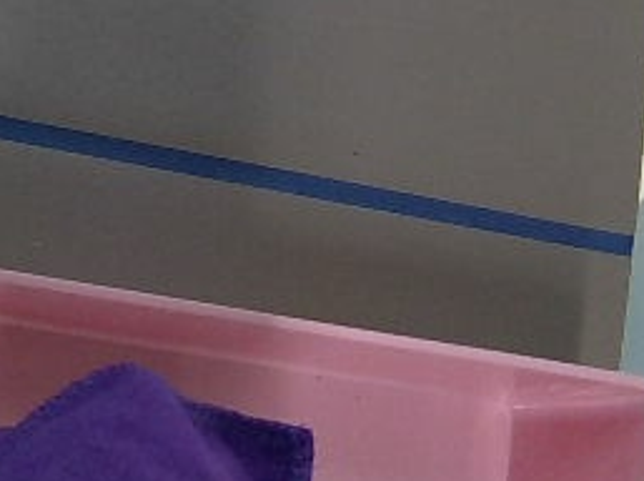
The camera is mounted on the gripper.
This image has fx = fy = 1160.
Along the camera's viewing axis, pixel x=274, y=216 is fifty-two centimetres out.
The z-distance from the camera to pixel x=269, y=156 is fifty-two centimetres.
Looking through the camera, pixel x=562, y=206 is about fifty-seven centimetres away.
